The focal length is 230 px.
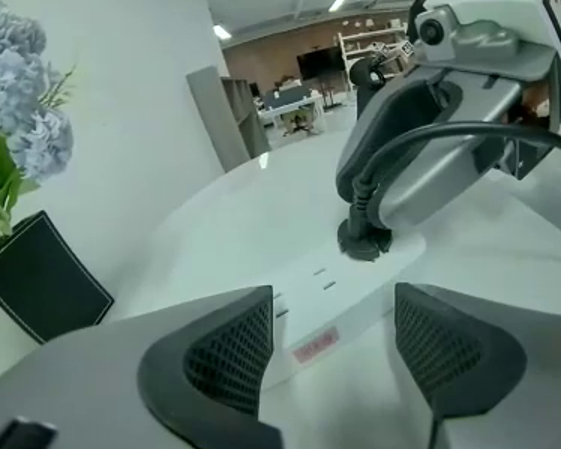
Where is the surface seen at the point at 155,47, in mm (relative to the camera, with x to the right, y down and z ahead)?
(-472, -574, 619)

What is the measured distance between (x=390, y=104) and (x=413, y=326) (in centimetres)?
13.5

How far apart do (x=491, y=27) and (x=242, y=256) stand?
10.73 inches

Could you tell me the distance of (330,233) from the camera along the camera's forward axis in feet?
0.724

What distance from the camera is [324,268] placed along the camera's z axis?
0.145 metres

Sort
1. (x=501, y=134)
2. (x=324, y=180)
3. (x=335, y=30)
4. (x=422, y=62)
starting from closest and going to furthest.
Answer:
(x=501, y=134)
(x=422, y=62)
(x=324, y=180)
(x=335, y=30)

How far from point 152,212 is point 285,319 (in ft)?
1.686

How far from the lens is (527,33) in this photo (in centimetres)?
4.3

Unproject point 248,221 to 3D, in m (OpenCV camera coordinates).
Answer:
(-0.041, -0.003, 0.293)

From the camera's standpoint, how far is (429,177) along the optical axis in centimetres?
8.6

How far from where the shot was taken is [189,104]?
2.813 feet

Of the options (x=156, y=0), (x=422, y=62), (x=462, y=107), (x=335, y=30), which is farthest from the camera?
(x=335, y=30)

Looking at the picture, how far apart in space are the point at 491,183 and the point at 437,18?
0.187m

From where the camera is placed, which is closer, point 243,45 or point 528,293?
point 528,293

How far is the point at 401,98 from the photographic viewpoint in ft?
0.402

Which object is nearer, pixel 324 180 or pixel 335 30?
pixel 324 180

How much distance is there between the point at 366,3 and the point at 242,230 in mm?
5584

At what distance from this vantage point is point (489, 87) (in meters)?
0.069

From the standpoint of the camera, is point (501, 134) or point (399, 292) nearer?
point (501, 134)

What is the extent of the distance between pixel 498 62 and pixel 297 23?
5.270 meters

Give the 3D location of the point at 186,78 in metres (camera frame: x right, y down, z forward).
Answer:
(-0.432, -0.595, 0.846)

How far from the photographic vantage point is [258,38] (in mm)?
3771

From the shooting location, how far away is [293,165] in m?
0.394
